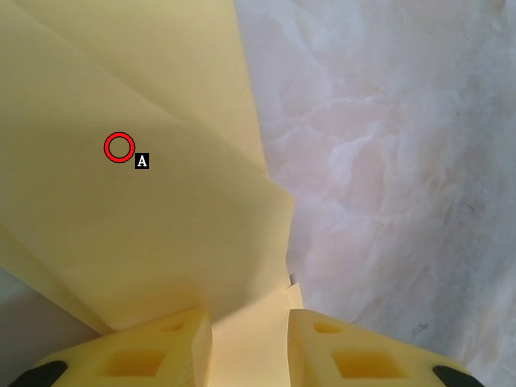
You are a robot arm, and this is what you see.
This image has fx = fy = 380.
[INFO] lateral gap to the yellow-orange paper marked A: left by 2.5 cm
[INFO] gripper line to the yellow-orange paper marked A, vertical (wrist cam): up by 4.7 cm
